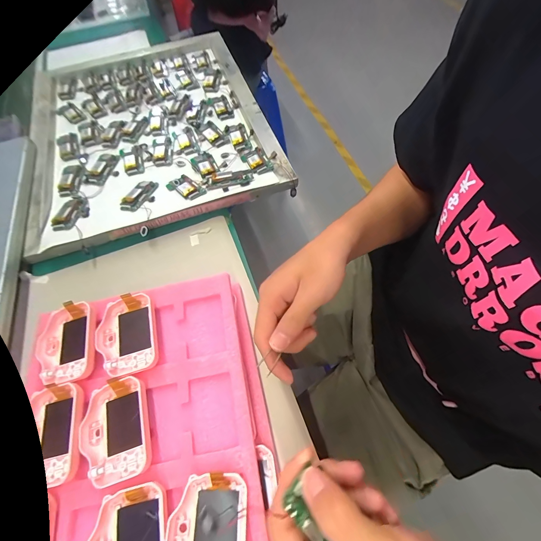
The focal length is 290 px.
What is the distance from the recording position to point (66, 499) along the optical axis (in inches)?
9.82

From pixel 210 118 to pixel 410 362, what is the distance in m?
0.546

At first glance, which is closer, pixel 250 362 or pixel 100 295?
pixel 250 362

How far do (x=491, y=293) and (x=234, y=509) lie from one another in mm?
267

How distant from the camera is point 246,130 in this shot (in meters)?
0.527

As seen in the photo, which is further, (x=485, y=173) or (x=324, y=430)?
(x=324, y=430)

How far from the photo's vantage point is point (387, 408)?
41.2 cm

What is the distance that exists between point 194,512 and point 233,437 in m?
0.061

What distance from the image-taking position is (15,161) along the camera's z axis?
461mm

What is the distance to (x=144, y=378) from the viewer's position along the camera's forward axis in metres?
0.291

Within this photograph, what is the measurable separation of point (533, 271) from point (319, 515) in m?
0.201

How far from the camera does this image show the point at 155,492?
24.5 centimetres

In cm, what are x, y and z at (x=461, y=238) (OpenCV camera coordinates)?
(15.8, -2.7, 23.9)

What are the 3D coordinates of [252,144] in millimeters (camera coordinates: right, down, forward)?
(-33, -231, 527)

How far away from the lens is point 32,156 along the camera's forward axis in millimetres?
485

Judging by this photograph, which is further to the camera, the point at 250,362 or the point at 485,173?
the point at 250,362

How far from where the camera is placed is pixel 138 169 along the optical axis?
49.0 cm

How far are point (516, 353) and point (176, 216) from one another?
0.414 m

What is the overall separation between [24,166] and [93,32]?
1.739 ft

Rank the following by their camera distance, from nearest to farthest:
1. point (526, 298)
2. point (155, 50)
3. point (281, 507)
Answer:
point (281, 507) → point (526, 298) → point (155, 50)

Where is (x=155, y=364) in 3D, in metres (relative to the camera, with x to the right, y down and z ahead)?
(-0.120, 0.098, 0.300)

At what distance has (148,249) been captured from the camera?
1.386ft

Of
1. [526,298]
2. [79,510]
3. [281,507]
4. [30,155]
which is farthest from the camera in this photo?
[30,155]
